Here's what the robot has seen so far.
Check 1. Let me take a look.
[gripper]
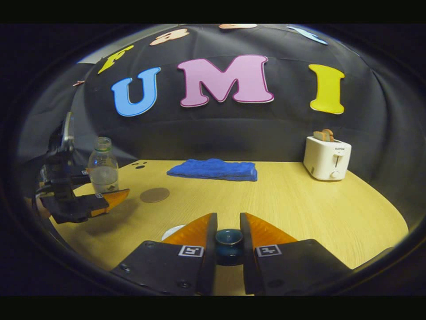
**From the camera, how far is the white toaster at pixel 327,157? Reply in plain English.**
The white toaster at pixel 327,157 sits about 35cm away.

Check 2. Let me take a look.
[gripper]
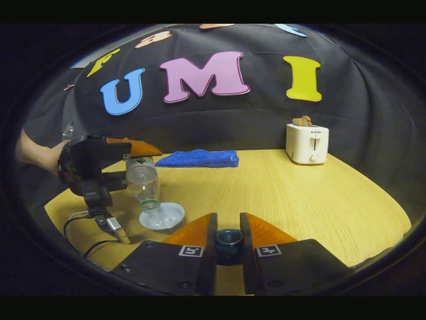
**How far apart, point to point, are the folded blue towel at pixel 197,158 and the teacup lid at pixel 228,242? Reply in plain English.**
Somewhere around 51cm.

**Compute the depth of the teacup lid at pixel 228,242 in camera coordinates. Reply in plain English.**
The teacup lid at pixel 228,242 sits about 9cm away.

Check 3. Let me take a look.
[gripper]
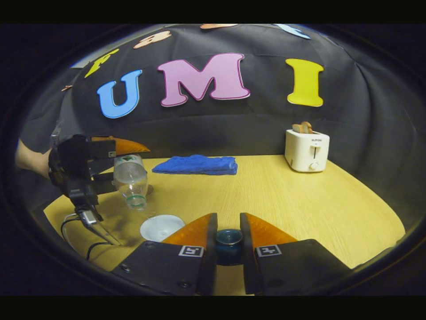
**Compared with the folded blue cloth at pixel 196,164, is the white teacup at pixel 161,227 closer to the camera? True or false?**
true

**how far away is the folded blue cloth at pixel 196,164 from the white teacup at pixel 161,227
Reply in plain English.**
The distance is about 36cm.

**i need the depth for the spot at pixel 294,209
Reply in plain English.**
Somewhere near 27cm.

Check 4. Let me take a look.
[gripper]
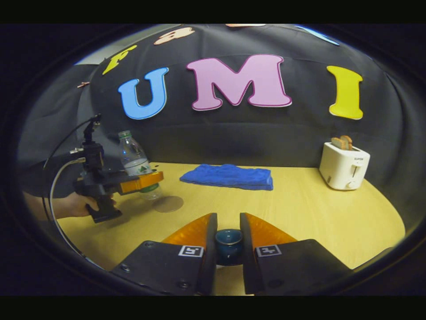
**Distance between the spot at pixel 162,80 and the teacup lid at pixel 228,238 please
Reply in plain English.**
I get 70cm.

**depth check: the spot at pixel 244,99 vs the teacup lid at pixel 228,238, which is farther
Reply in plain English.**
The spot at pixel 244,99 is deeper.

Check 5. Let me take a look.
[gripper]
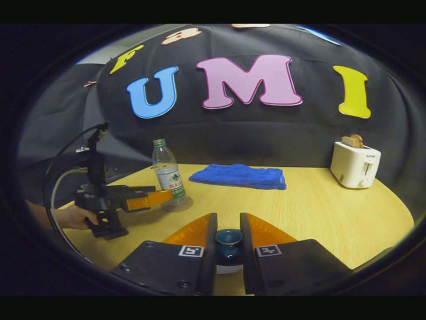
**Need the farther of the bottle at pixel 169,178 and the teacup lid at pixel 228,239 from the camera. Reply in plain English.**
I think the bottle.

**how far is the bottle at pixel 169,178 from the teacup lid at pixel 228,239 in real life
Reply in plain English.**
Around 28cm.

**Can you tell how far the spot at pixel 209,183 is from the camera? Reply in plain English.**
It's 52cm away.

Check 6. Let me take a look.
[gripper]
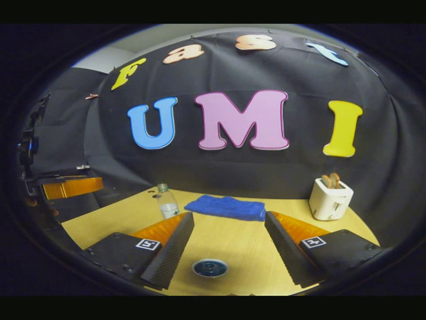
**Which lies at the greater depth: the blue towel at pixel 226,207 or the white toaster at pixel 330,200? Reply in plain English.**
The farther one is the blue towel.

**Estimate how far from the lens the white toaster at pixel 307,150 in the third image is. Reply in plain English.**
Roughly 39cm from the viewpoint.

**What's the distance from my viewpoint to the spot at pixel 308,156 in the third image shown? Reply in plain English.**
About 40cm.

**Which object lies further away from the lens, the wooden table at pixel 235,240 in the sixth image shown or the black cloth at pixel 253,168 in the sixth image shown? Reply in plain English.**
the black cloth

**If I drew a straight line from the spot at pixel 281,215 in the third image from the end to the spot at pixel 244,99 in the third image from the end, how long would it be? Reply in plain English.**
47cm or so.

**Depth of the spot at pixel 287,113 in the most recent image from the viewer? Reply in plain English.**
Maybe 48cm.

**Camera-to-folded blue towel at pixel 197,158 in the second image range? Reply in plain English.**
The folded blue towel at pixel 197,158 in the second image sits about 59cm away.

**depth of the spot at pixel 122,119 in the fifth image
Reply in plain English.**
Roughly 71cm.

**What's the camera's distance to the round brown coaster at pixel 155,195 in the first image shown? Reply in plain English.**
Its depth is about 43cm.

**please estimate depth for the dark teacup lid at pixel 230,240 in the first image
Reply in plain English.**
Roughly 9cm from the viewpoint.

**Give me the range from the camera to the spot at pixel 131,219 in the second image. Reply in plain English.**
27cm, roughly.

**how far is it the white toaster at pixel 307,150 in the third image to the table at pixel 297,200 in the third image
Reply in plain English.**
Roughly 20cm.

